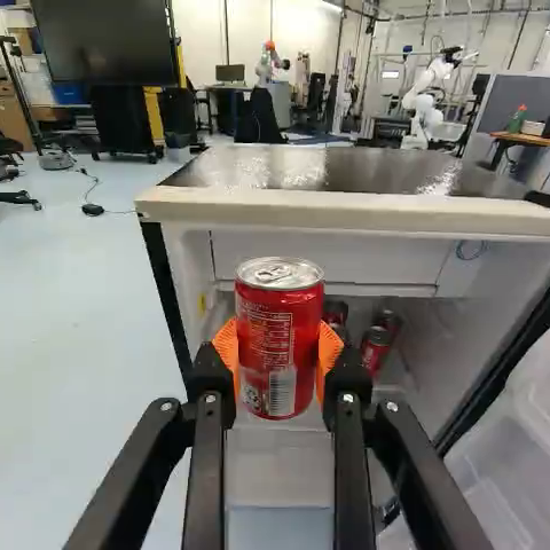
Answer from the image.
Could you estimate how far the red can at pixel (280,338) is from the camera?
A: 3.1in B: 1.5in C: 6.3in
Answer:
C
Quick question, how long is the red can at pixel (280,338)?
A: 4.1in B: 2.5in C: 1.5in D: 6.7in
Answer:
A
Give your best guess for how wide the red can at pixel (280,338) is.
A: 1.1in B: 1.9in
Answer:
B
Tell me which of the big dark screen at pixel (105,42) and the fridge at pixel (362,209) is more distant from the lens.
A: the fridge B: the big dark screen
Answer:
B
